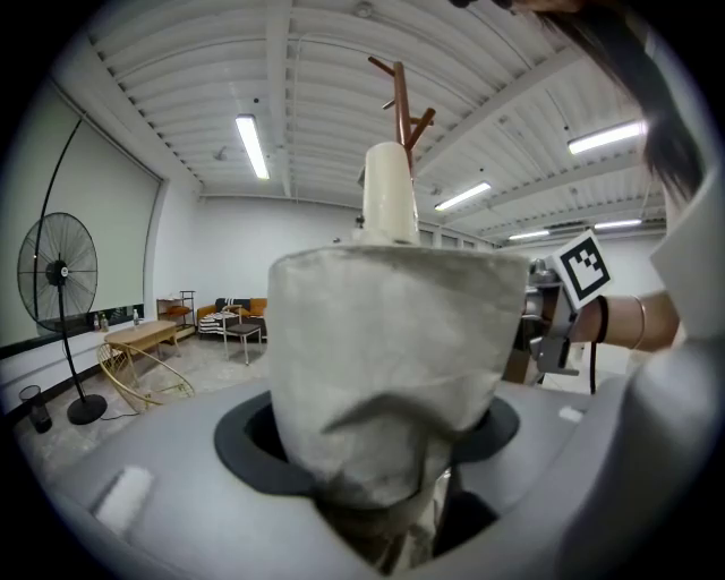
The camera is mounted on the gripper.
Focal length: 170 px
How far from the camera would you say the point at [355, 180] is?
2.68 m.
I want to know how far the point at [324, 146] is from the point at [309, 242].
1.70 m.
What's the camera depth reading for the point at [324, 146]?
1.85 m.
